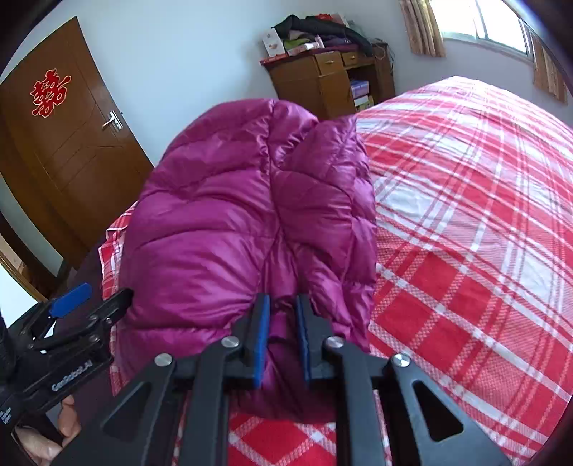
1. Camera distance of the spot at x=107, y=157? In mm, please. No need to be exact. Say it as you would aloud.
nine hundred sixty millimetres
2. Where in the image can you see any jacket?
x=222, y=214
